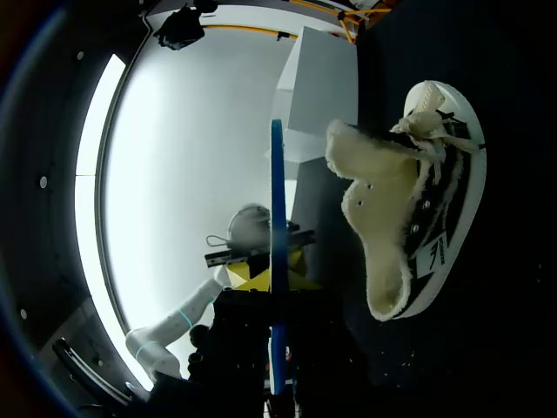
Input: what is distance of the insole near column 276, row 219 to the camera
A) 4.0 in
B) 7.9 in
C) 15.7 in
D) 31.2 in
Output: A) 4.0 in
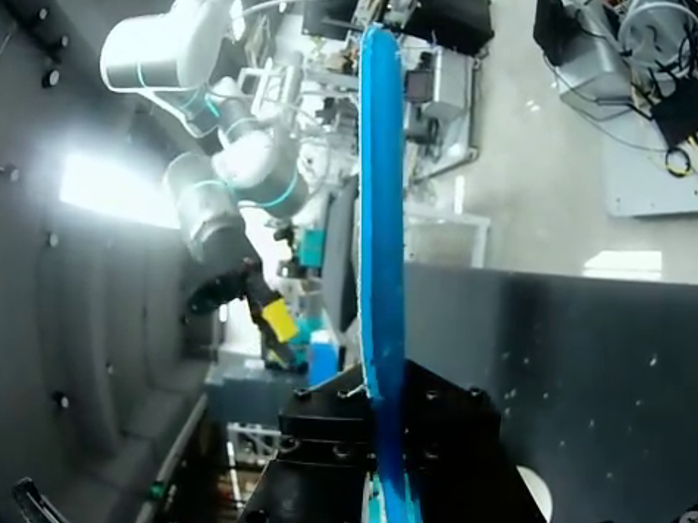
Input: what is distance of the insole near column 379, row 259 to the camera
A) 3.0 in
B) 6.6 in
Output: A) 3.0 in
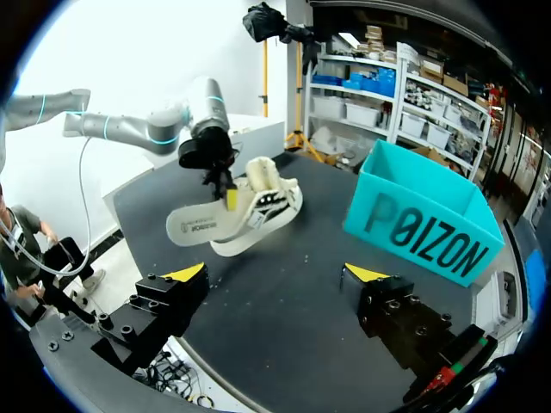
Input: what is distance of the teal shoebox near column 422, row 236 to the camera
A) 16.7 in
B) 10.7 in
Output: B) 10.7 in
